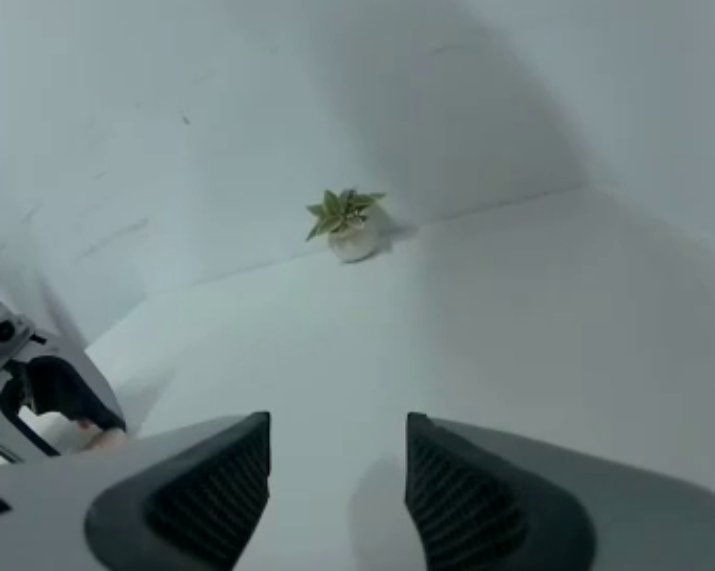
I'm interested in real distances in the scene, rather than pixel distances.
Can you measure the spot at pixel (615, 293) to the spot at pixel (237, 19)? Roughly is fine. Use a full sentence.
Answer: The spot at pixel (615, 293) and the spot at pixel (237, 19) sit about 20 inches from each other.
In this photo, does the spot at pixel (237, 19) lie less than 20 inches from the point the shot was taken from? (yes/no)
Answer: yes
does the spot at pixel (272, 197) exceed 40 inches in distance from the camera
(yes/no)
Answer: no
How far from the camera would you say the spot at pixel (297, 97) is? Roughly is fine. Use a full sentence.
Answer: The camera depth at the spot at pixel (297, 97) is 14 inches.
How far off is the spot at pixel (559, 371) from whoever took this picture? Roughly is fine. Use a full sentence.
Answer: From where the picture was taken, the spot at pixel (559, 371) is about 6 inches away.
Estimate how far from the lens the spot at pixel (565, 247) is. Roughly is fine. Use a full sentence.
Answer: The camera depth at the spot at pixel (565, 247) is 10 inches.
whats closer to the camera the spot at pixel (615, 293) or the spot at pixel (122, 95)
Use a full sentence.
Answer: From the camera's viewpoint, the closer of the spot at pixel (615, 293) and the spot at pixel (122, 95) is the spot at pixel (615, 293).
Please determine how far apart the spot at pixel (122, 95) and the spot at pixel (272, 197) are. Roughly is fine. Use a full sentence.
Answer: The direct distance between the spot at pixel (122, 95) and the spot at pixel (272, 197) works out to 12 inches.
